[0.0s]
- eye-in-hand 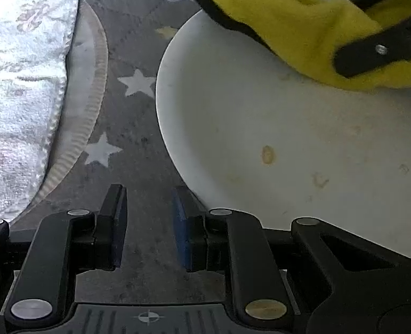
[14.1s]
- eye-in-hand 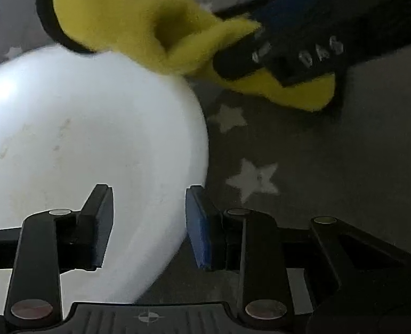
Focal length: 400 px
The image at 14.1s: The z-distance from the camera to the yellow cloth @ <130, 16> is 18.2cm.
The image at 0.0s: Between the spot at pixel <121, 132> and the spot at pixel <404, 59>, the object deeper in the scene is the spot at pixel <121, 132>.
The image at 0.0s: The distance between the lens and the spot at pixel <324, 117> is 24.2cm.
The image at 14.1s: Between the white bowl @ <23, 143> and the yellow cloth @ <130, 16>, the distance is 15.3cm.
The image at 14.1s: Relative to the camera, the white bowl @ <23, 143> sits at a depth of 28.0cm.
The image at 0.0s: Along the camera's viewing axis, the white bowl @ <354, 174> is 21.8cm out.
